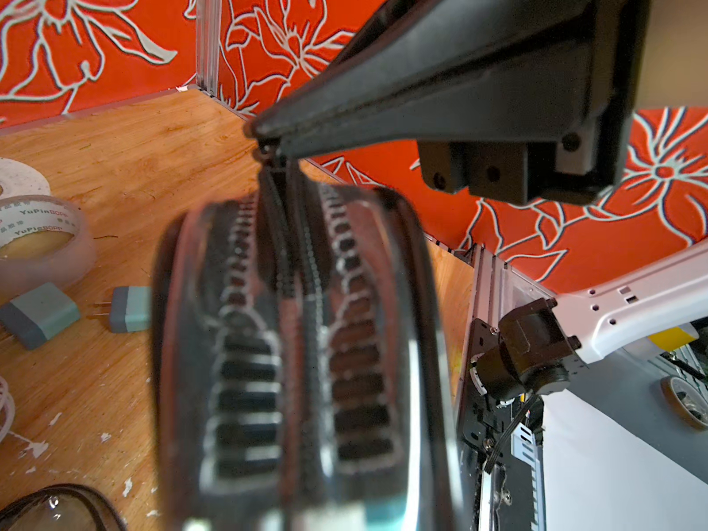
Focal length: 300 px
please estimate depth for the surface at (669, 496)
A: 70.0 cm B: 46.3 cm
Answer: B
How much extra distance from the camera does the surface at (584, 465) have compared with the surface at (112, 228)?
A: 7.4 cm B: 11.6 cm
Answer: A
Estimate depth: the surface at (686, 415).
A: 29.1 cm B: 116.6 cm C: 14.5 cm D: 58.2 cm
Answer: D
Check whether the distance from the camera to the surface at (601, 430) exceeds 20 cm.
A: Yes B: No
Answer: A
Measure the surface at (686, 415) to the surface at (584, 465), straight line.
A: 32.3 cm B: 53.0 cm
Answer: A
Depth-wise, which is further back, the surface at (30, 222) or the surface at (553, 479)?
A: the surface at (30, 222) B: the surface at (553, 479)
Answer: B
